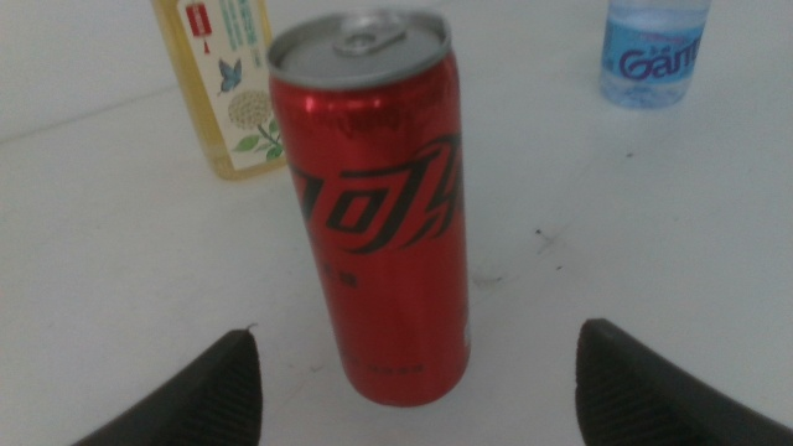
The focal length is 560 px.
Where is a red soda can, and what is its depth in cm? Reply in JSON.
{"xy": [364, 81], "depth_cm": 14.6}
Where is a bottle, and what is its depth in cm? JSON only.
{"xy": [653, 26], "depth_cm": 36.5}
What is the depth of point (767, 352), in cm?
23.9
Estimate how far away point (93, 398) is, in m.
0.252
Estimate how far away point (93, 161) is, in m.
0.424
